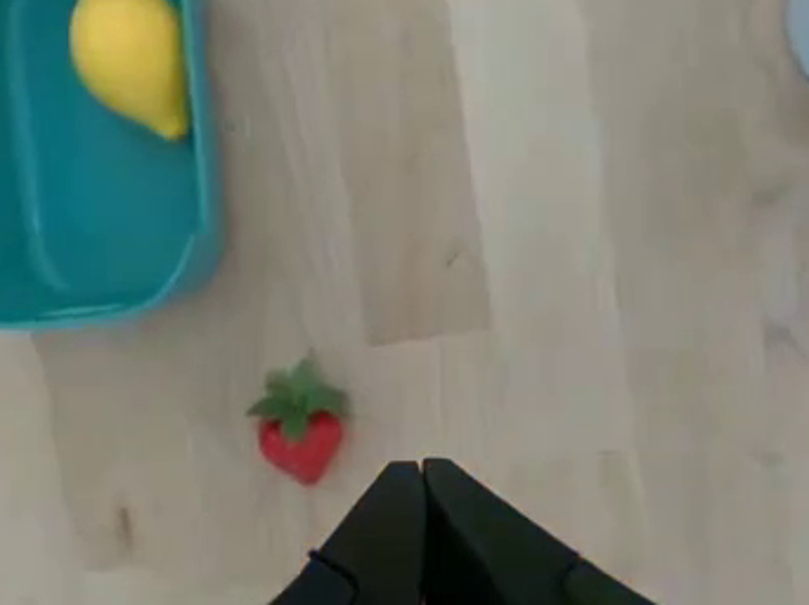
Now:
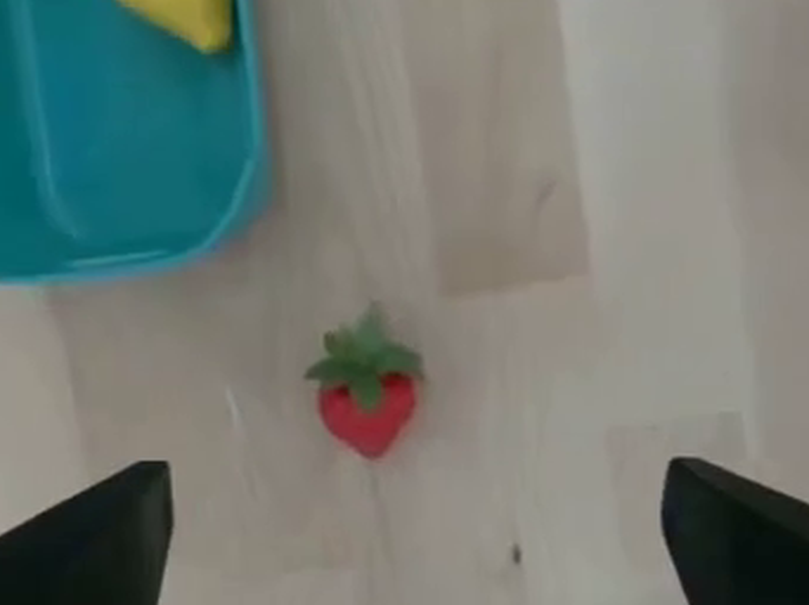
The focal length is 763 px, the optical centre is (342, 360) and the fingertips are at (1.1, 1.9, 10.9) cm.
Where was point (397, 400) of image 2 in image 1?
[324, 435]
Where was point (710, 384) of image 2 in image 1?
[597, 421]
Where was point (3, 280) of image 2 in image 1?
out of view
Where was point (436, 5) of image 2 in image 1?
[362, 107]
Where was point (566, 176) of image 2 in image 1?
[472, 245]
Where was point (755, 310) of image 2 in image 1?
[632, 358]
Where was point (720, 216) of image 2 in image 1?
[601, 280]
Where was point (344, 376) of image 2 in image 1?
[280, 413]
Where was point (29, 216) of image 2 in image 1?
[19, 272]
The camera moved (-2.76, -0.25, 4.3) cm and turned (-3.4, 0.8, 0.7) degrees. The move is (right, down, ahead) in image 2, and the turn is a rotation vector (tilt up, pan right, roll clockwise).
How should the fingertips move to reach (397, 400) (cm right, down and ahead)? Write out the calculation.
Same point in image 1: (324, 435)
Lens distortion: small
With the camera's turn undone = (324, 435) rotated by (3.4, -0.8, -0.7) degrees = (314, 390)
Disparity in x = 314 − 397 = -83 px
Pixels from centre = 314 − 342 = -28 px
Depth = (focal length × move right − pixels from centre × move ahead) ÷ disparity = (763 × (-2.76) − (-28) × 4.3) ÷ (-83) = (-2105.88 − (-120.4)) ÷ (-83) = -1985.48 ÷ (-83) = 23.9 cm
Right of the camera = (x − centre x) × depth ÷ focal length = (397 − 342) × 23.9 ÷ 763 = 1.7 cm
Down from the camera = (y − centre y) × depth ÷ focal length = (400 − 360) × 23.9 ÷ 763 = 1.3 cm
From the fingertips = (right, down, depth) − fingertips = (1.7, 1.3, 23.9) − (1.1, 1.9, 10.9) = (0.6, -0.6, 13.0) cm
Would closing now pinch that exact spot? no
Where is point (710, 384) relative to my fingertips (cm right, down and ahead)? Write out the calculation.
Same point in image 1: (597, 421)
Lens distortion: small
With the camera's turn undone = (597, 421) rotated by (3.4, -0.8, -0.7) degrees = (585, 372)
Disparity in x = 585 − 710 = -125 px
Pixels from centre = 585 − 342 = 243 px
Depth = (focal length × move right − pixels from centre × move ahead) ÷ disparity = (763 × (-2.76) − 243 × 4.3) ÷ (-125) = (-2105.88 − 1044.9) ÷ (-125) = -3150.78 ÷ (-125) = 25.2 cm
Right of the camera = (x − centre x) × depth ÷ focal length = (710 − 342) × 25.2 ÷ 763 = 12.2 cm
Down from the camera = (y − centre y) × depth ÷ focal length = (384 − 360) × 25.2 ÷ 763 = 0.8 cm
From the fingertips = (right, down, depth) − fingertips = (12.2, 0.8, 25.2) − (1.1, 1.9, 10.9) = (11.1, -1.1, 14.3) cm
Would closing now pinch that exact spot? no
